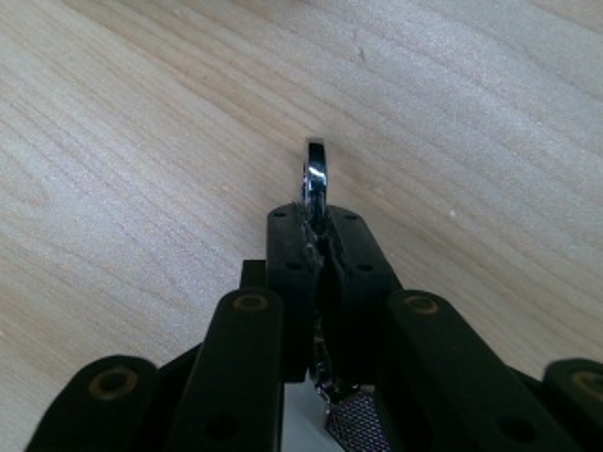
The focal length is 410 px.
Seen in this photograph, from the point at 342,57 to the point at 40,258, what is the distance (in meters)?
0.098

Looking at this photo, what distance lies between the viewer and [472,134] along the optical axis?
0.106 metres

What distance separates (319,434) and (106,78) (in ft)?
0.335

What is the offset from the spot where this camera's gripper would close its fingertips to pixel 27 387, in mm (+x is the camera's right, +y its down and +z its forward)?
(-82, 41, 2)

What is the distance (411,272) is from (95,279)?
0.086m

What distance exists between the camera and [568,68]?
0.341ft

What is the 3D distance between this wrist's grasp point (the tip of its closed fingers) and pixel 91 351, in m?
0.069

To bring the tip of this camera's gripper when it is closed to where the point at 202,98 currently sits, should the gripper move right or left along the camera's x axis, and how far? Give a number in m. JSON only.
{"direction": "left", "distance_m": 0.028}

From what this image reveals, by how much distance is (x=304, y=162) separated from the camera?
10.4 cm

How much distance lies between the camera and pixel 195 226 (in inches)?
4.28

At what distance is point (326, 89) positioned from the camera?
0.104 m

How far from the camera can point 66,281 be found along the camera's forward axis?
11.1 centimetres

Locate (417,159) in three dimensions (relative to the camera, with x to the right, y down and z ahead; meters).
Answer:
(0.029, -0.017, 0.107)

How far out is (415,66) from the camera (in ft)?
0.340

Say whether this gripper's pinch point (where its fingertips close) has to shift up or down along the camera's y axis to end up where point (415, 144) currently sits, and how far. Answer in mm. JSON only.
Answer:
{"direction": "up", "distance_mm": 27}

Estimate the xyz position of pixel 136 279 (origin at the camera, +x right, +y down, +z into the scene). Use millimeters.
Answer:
(-46, 15, 111)

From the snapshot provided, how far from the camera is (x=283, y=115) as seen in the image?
0.345 feet

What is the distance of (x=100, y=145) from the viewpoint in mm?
106

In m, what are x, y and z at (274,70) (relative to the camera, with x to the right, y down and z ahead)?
(-0.007, -0.040, 0.104)

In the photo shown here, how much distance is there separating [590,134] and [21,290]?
0.157 m

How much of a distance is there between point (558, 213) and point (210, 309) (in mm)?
95

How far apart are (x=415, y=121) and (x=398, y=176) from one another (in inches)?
0.56
